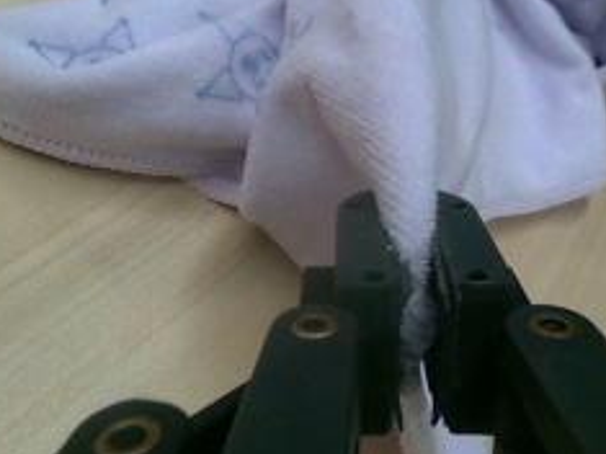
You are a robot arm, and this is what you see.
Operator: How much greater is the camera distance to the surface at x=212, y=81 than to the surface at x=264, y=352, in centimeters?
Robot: Around 9.6 centimeters deeper.
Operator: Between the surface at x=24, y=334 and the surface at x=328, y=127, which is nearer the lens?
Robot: It's the surface at x=328, y=127.
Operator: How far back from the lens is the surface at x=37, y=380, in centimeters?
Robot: About 13.5 centimeters.
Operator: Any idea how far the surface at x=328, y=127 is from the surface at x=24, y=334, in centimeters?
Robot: Close to 8.8 centimeters.
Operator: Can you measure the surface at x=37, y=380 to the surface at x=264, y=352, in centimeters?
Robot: Approximately 9.0 centimeters.
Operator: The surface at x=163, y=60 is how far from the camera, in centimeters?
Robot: The surface at x=163, y=60 sits about 15.8 centimeters away.
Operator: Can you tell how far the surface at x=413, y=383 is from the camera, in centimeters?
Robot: Maybe 9.3 centimeters.
